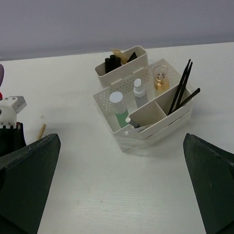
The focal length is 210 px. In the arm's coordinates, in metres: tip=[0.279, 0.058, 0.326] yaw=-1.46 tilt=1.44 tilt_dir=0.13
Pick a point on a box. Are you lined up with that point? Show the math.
Box: pixel (153, 127)
Going straight down, the gripper lands at: (153, 208)
Gap right in the image ≈ 0.020 m
Gap up in the image ≈ 0.117 m
Image right, in the arm's axes = (cos(yaw), sin(yaw)) = (cos(-1.46), sin(-1.46)) = (0.111, -0.994)
Image up, in the arm's axes = (-sin(yaw), cos(yaw)) = (0.994, 0.111)
Move = gap right * image right + gap up * image up = 0.020 * (0.111, -0.994) + 0.117 * (0.994, 0.111) = (0.119, -0.007) m
New position = tip + move = (0.279, 0.058) + (0.119, -0.007) = (0.398, 0.051) m
Distance to move = sqrt(0.119^2 + (-0.007)^2) = 0.119 m
Lined up (within 0.02 m)? 0.119 >= 0.02, so no
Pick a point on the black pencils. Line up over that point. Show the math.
Black pencils: pixel (181, 91)
Going straight down, the gripper lands at: (153, 208)
Gap right in the image ≈ 0.079 m
Gap up in the image ≈ 0.181 m
Image right, in the arm's axes = (cos(yaw), sin(yaw)) = (cos(-1.46), sin(-1.46)) = (0.111, -0.994)
Image up, in the arm's axes = (-sin(yaw), cos(yaw)) = (0.994, 0.111)
Move = gap right * image right + gap up * image up = 0.079 * (0.111, -0.994) + 0.181 * (0.994, 0.111) = (0.189, -0.058) m
New position = tip + move = (0.279, 0.058) + (0.189, -0.058) = (0.468, 0.000) m
Distance to move = sqrt(0.189^2 + (-0.058)^2) = 0.198 m
Lined up before moving (within 0.02 m)? 0.198 >= 0.02, so no
